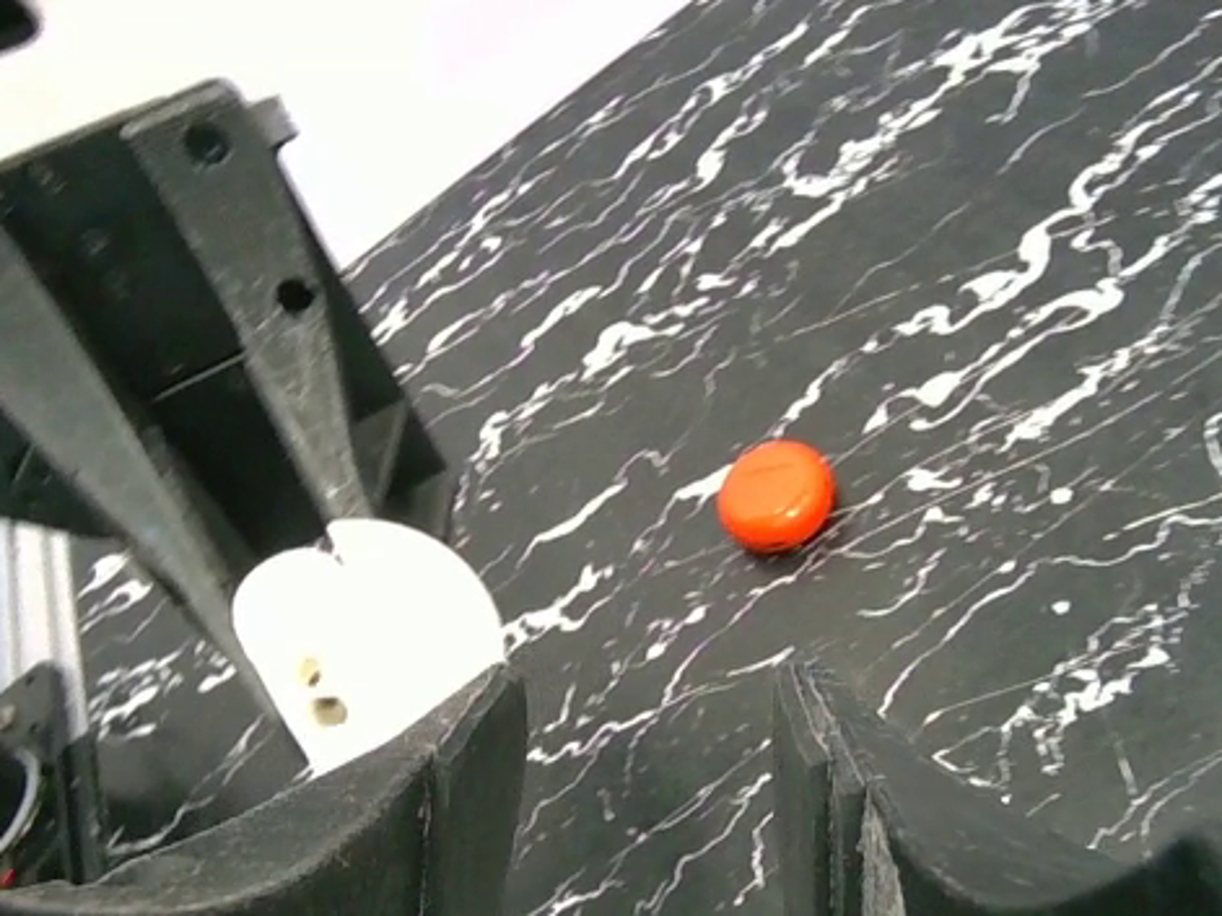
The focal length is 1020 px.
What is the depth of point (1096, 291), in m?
0.436
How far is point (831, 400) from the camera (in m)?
0.464
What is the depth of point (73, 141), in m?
0.197
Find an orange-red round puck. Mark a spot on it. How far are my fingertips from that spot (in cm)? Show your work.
Where the fingertips would meet: pixel (646, 682), depth ≈ 14.9 cm
Orange-red round puck: pixel (779, 491), depth ≈ 41.8 cm
Ahead = object depth − fingertip depth = 41.8 − 14.9 = 26.9 cm
Right of the fingertips ≈ 4.0 cm
Down from the fingertips ≈ -4.8 cm
Straight-line distance = √(ahead² + right² + down²) = √(26.9² + 4.0² + (-4.8)²) = 27.6 cm
